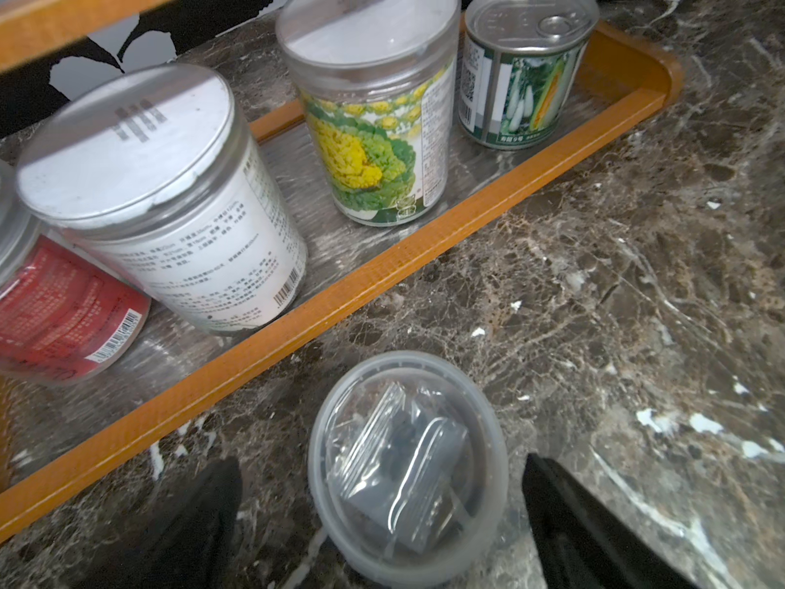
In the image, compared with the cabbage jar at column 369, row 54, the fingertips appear lower.
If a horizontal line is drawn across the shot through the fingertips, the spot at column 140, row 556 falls below it.
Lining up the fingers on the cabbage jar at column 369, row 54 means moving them 0.5cm left and 10.5cm up.
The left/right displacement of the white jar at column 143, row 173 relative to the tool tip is 8.2cm left.
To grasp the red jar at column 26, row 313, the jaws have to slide left.
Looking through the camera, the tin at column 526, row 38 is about 18.6cm away.
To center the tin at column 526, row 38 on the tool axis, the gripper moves 8.2cm right and 12.1cm up.
